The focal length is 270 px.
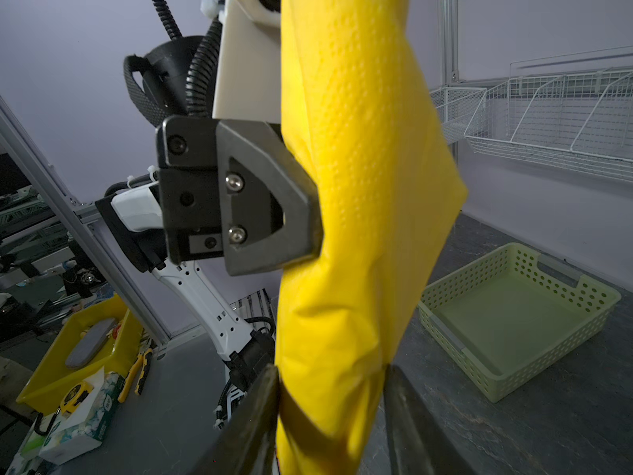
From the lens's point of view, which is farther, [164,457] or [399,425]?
[164,457]

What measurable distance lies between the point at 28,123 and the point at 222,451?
75.9 centimetres

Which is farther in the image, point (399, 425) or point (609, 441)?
point (609, 441)

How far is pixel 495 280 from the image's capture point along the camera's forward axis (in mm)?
627

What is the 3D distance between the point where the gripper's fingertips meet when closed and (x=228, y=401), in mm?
583

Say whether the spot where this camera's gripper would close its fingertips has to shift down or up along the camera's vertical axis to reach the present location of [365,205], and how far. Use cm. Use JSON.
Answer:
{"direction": "up", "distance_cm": 5.4}

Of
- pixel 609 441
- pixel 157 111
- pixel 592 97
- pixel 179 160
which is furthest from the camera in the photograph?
pixel 592 97

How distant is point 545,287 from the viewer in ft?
1.83

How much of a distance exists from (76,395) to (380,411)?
648 millimetres

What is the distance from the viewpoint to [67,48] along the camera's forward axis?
51.3cm

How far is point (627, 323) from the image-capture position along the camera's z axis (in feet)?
1.56

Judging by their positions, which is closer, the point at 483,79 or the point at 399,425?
the point at 399,425

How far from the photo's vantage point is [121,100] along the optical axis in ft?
1.85

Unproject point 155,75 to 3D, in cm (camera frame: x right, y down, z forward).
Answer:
(-10.5, -10.0, 17.8)

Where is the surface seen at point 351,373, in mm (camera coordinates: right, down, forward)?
(10, 34, 72)

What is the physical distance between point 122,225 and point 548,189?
89.5 centimetres

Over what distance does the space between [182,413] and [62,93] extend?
0.65m

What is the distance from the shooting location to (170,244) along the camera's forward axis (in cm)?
13.5

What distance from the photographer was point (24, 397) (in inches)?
25.19

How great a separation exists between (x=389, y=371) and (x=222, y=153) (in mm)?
101

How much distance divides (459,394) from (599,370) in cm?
23.3

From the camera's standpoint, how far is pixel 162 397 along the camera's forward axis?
25.15 inches

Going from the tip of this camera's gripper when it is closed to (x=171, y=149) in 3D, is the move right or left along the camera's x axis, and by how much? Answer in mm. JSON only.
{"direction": "left", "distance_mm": 66}

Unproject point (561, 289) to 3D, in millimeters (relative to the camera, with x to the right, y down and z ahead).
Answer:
(507, 101, 526)

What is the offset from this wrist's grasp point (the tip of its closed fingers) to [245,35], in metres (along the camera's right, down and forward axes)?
(-0.036, -0.133, 0.024)

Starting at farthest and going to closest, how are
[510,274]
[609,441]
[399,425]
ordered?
[510,274] → [609,441] → [399,425]

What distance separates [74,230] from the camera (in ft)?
2.00
